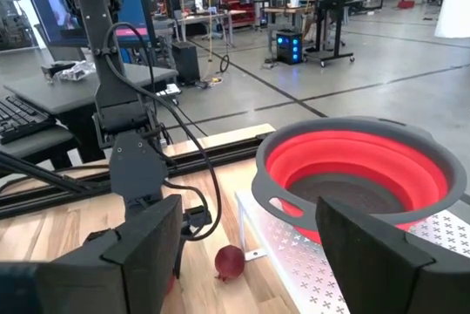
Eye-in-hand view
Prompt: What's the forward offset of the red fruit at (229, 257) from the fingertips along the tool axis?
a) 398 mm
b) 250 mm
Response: b) 250 mm

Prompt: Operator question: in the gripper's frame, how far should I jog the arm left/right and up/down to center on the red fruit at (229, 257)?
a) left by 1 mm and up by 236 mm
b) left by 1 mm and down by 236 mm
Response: b) left by 1 mm and down by 236 mm

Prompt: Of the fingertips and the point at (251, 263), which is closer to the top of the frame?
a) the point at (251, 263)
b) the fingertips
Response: b) the fingertips

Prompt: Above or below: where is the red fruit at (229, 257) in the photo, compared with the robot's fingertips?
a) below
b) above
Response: a) below

